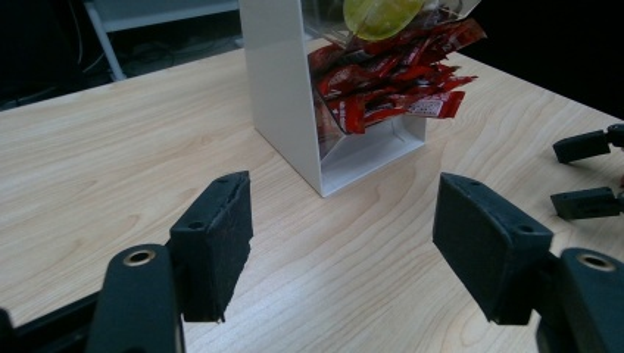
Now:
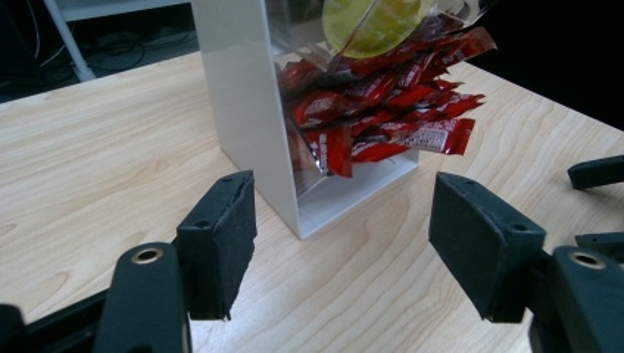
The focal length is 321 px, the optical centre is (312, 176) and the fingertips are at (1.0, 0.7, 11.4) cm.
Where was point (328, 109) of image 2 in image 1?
[347, 78]
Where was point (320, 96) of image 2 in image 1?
[340, 69]
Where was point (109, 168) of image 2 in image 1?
[164, 141]
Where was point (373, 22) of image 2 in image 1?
[380, 12]
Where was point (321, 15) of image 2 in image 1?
[342, 8]
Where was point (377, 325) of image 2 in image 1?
[384, 261]
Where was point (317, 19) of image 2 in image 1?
[339, 13]
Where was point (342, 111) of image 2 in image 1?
[357, 83]
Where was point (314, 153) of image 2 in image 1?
[335, 117]
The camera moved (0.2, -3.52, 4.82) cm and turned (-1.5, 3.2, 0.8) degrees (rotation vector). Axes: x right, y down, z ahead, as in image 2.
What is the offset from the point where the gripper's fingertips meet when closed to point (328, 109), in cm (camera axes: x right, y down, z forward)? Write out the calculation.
Same point in image 1: (347, 78)
Lens distortion: small
With the camera's turn undone = (347, 78) rotated by (1.5, -3.2, -0.8) degrees = (328, 69)
Shift in y = 69 - 109 = -40 px
Pixels from centre = 69 - 176 = -107 px
Depth = (focal length * move down - pixels from centre * move ahead) / shift = (321 * (-3.52) - (-107) * 4.82) / (-40) = (-1129.92 - (-515.74)) / (-40) = -614.18 / (-40) = 15.4 cm
Right of the camera = (x - centre x) * depth / focal length = (328 - 312) * 15.4 / 321 = 0.8 cm
Down from the camera = (y - centre y) * depth / focal length = (109 - 176) * 15.4 / 321 = -3.2 cm
From the fingertips = (right, down, depth) - fingertips = (0.8, -3.2, 15.4) - (1.0, 0.7, 11.4) = (-0.2, -3.9, 4.0) cm
Would closing now pinch that exact spot? no
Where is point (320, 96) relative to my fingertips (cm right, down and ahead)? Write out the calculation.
Same point in image 1: (340, 69)
Lens distortion: small
With the camera's turn undone = (340, 69) rotated by (1.5, -3.2, -0.8) degrees = (321, 60)
Shift in y = 60 - 96 = -36 px
Pixels from centre = 60 - 176 = -116 px
Depth = (focal length * move down - pixels from centre * move ahead) / shift = (321 * (-3.52) - (-116) * 4.82) / (-36) = (-1129.92 - (-559.12)) / (-36) = -570.8 / (-36) = 15.9 cm
Right of the camera = (x - centre x) * depth / focal length = (320 - 312) * 15.9 / 321 = 0.4 cm
Down from the camera = (y - centre y) * depth / focal length = (96 - 176) * 15.9 / 321 = -4.0 cm
From the fingertips = (right, down, depth) - fingertips = (0.4, -4.0, 15.9) - (1.0, 0.7, 11.4) = (-0.6, -4.7, 4.5) cm
Would closing now pinch that exact spot? no
